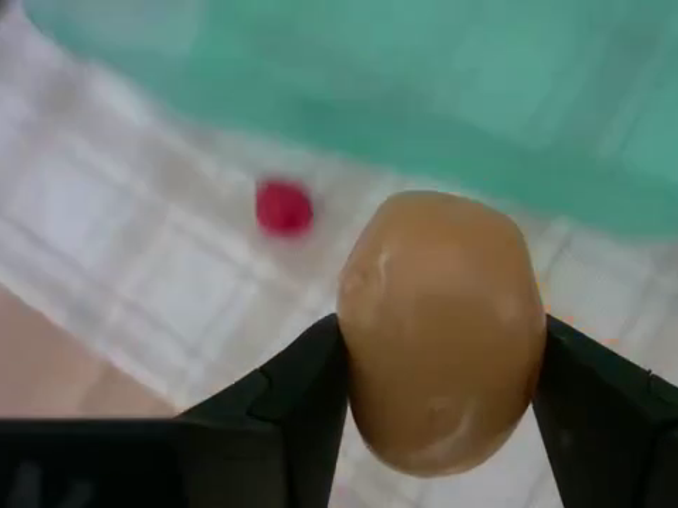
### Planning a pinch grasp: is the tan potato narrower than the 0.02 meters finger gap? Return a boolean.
false

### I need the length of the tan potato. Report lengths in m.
0.057 meters

